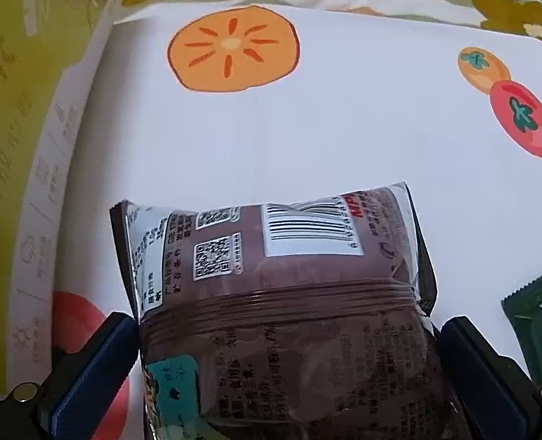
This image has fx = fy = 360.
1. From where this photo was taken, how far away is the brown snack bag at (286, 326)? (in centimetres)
Roughly 8.3 cm.
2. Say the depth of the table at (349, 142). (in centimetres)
I'd estimate 17.5 cm.
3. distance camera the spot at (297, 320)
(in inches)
3.3 in from the camera.
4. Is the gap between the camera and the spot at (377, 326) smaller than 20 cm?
yes
